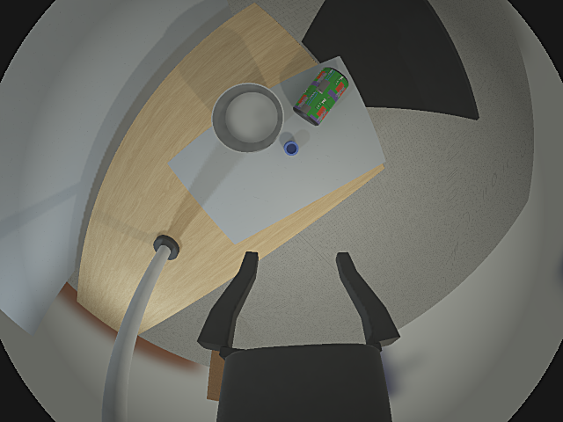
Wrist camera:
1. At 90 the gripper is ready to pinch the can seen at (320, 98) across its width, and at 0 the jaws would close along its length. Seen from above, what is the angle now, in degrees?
56
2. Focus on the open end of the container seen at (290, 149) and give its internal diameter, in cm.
2.3
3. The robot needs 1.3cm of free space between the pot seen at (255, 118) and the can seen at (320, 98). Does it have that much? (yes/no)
yes
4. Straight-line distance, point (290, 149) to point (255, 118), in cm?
10.8
